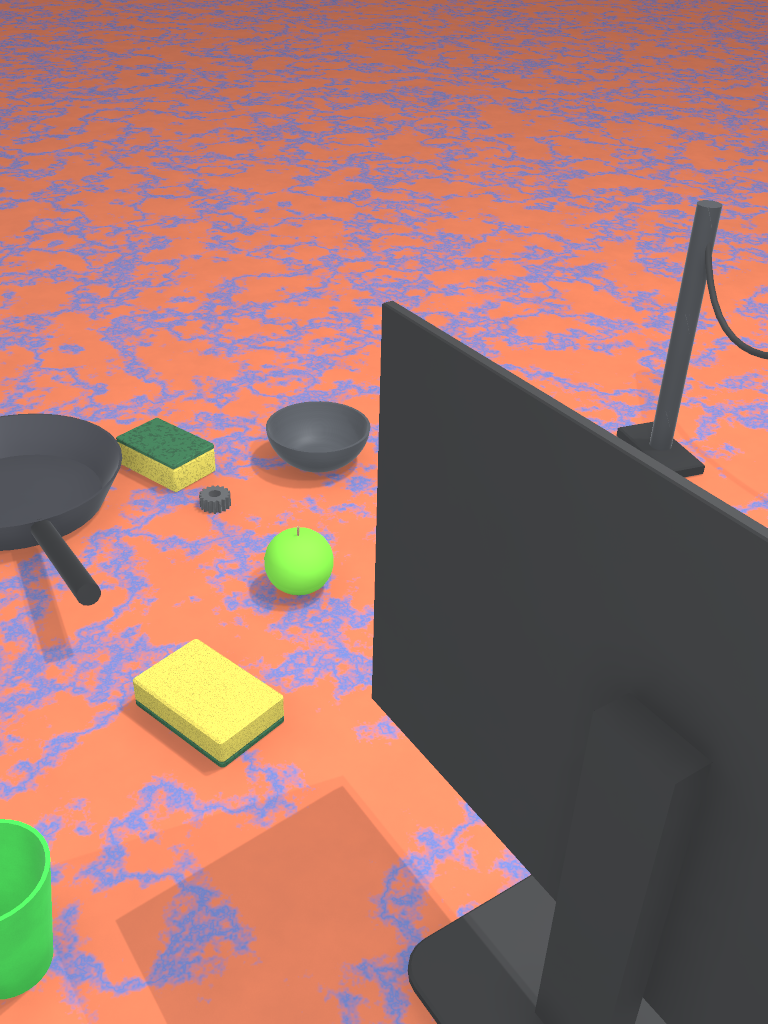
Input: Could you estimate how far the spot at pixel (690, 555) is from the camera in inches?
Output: 18.2in
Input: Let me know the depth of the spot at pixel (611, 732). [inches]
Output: 20.0in
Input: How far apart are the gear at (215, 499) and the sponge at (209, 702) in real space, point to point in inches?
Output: 13.0in
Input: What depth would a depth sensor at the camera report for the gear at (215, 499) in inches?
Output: 44.9in
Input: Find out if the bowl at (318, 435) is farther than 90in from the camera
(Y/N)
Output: N
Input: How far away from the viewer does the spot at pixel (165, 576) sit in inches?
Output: 41.3in
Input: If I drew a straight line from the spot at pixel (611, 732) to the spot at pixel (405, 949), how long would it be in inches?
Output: 11.7in
